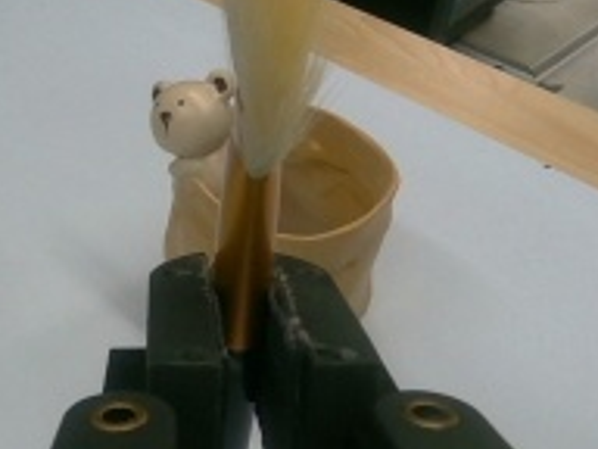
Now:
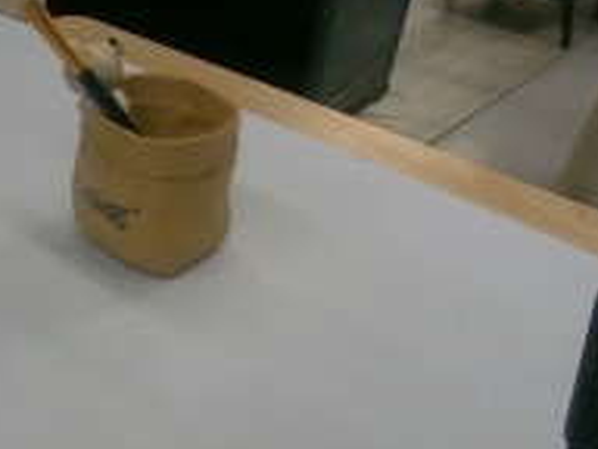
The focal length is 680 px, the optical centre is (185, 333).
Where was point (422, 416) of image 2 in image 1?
out of view
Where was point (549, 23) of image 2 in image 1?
out of view
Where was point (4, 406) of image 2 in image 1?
out of view
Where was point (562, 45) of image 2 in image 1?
out of view
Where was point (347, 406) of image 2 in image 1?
out of view
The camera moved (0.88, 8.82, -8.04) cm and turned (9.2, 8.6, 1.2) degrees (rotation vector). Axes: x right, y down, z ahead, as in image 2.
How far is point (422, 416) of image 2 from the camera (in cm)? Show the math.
Match in image 1: out of view, so can't triangulate
Depth by eye ≈ 28.7 cm
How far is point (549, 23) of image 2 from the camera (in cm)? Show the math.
Match in image 1: out of view, so can't triangulate
Depth by eye ≈ 318.4 cm
